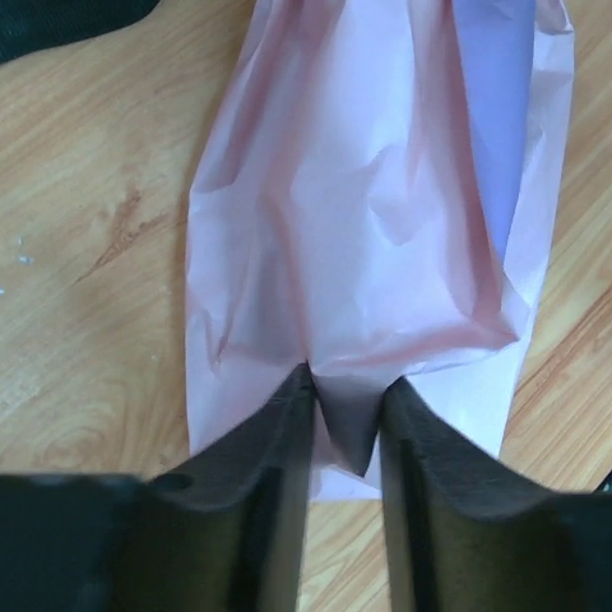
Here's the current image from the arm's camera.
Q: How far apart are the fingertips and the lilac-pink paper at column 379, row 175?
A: 5.5 centimeters.
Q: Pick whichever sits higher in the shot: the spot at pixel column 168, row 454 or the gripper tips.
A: The gripper tips.
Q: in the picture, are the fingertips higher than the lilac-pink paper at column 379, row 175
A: No.
